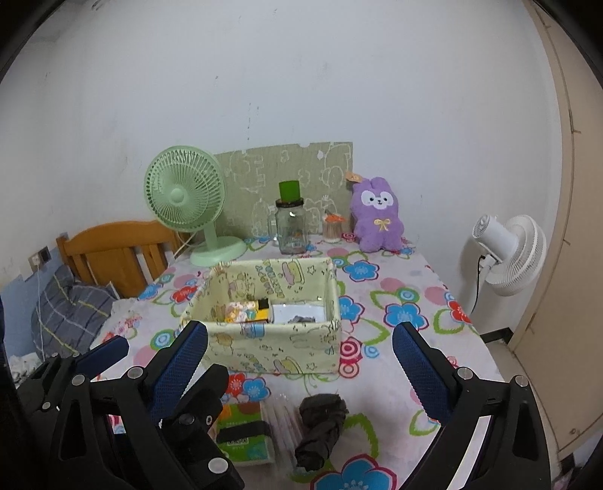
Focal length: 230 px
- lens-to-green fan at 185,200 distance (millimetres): 468
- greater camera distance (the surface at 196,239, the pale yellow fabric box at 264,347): surface at 196,239
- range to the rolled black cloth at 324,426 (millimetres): 174
